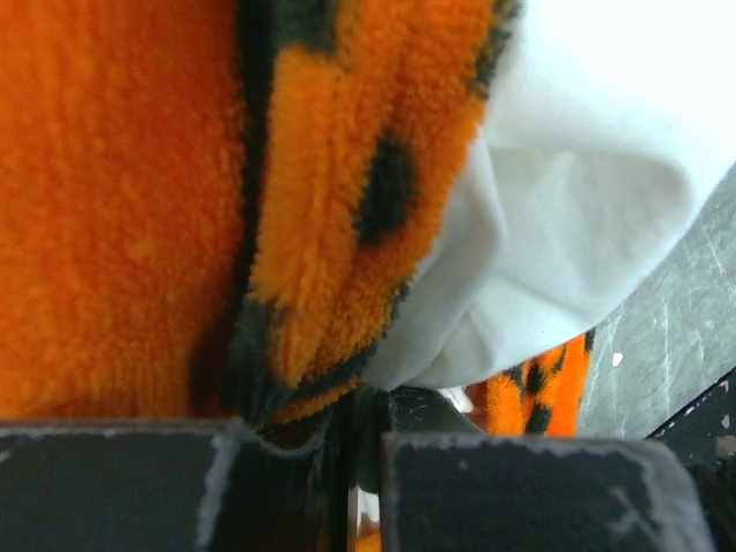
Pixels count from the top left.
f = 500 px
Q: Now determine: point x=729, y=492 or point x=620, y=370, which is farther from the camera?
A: point x=620, y=370
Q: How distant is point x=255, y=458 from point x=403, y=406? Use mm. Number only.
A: 49
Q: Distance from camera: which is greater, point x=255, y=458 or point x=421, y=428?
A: point x=421, y=428
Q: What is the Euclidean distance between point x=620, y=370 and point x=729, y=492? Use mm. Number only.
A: 174
